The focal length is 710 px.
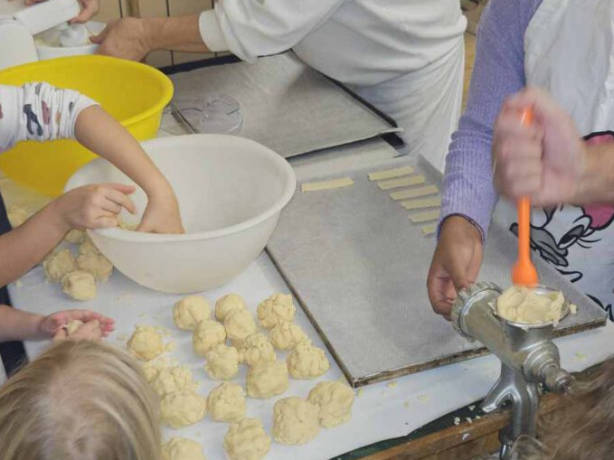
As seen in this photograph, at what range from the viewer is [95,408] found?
0.72 metres

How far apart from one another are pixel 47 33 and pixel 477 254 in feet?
3.64

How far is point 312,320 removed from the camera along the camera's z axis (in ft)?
3.55

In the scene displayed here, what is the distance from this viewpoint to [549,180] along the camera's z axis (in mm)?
962

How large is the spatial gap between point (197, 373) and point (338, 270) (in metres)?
0.31

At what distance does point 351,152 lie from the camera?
153 cm

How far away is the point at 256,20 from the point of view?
1.55 m

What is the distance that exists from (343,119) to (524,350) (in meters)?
0.88

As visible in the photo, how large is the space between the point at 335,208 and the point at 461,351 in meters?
0.43

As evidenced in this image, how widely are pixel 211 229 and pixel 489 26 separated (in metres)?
0.64

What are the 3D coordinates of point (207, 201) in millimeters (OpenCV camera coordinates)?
(-181, -53, 1287)

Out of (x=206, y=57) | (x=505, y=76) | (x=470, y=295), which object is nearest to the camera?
(x=470, y=295)

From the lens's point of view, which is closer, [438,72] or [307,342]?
[307,342]

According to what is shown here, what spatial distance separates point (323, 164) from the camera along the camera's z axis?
4.89 ft

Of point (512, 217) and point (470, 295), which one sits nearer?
point (470, 295)

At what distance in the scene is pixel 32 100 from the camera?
1.23 metres

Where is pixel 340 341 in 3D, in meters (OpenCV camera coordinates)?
(0.05, 0.16, 1.04)

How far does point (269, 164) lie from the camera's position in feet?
3.90

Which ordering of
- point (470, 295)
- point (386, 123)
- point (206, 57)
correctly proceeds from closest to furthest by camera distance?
point (470, 295)
point (386, 123)
point (206, 57)

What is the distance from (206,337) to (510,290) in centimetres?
42

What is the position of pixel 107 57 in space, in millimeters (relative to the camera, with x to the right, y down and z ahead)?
(-418, -361, 1474)

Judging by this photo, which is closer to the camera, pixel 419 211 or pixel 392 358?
pixel 392 358

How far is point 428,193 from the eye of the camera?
138 centimetres
